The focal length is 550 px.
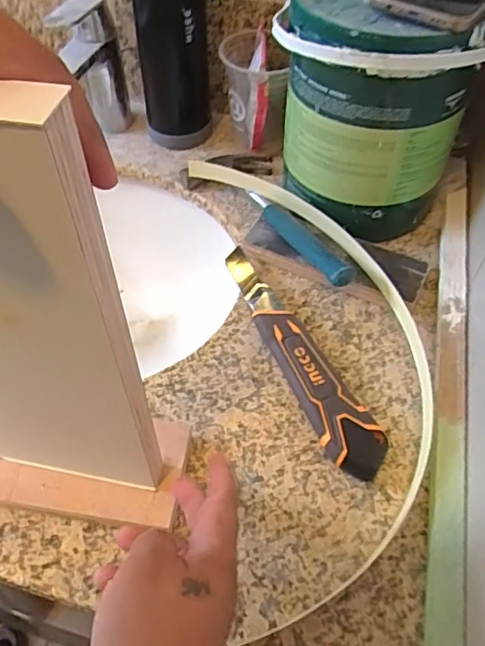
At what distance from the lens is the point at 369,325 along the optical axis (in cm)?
51.6

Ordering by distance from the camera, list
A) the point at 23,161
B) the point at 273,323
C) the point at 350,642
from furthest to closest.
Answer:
the point at 273,323 → the point at 350,642 → the point at 23,161

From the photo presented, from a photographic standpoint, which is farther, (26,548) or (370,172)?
(370,172)

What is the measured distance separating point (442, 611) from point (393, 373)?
0.606ft

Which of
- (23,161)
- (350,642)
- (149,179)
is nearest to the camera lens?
(23,161)

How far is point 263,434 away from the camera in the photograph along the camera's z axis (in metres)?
0.45

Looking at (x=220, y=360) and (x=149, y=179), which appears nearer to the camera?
(x=220, y=360)

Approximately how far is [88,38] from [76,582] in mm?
539

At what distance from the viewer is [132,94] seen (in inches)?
28.57

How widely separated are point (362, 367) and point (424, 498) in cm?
11.8

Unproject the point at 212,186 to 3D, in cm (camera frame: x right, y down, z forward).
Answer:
(-3.5, -15.8, 62.6)

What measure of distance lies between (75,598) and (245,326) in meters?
0.26

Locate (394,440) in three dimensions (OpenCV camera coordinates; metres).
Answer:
(0.121, 0.093, 0.448)

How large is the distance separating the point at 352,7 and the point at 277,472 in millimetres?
375

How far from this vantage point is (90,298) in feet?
0.72

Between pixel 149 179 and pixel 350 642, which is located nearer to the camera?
pixel 350 642

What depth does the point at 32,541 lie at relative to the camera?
394 millimetres

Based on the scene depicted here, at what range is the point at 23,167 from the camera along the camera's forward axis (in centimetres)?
16.9

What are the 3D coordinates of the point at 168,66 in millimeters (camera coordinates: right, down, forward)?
(-89, -306, 635)

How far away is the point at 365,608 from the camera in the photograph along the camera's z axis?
0.38 m

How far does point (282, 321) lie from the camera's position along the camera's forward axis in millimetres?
490

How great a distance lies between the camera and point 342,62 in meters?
0.41

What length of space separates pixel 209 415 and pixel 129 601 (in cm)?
20.9
